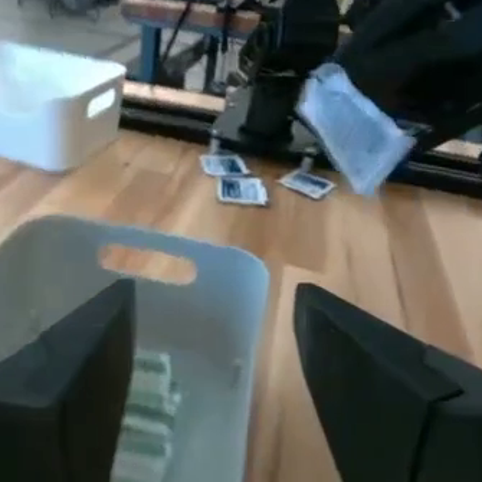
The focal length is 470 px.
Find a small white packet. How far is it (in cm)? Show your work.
Location: (298, 180)
Edge pixels: (286, 174), (327, 192)
Span in the image = √((327 − 286)² + (192 − 174)²) = 45 px
Physical span ≈ 4.9 cm
Depth = focal length × physical span ÷ span in the image = 470 × 4.9 ÷ 45 = 51.2 cm
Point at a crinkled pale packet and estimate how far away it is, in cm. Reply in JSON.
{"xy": [361, 137], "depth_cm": 18.8}
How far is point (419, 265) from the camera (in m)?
0.400
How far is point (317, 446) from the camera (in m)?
0.248
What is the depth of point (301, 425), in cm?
25.8
